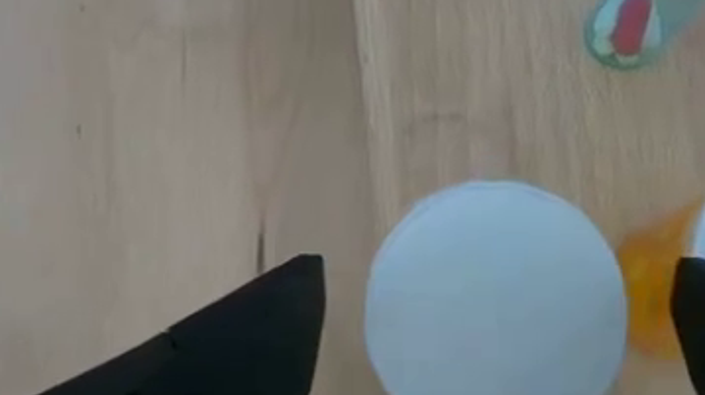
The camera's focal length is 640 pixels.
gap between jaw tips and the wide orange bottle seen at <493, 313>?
4 mm
